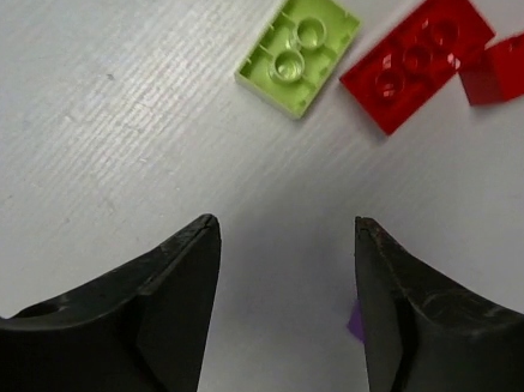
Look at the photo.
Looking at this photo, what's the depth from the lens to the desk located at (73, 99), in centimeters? Depth: 19.9 cm.
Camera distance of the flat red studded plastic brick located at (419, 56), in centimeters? It's 19.8 cm away.
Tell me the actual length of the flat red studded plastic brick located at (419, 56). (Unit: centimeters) I'd say 6.4 cm.
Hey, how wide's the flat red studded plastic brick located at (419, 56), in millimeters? Looks like 31 mm.
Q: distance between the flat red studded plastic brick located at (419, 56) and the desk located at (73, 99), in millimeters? I get 147 mm.
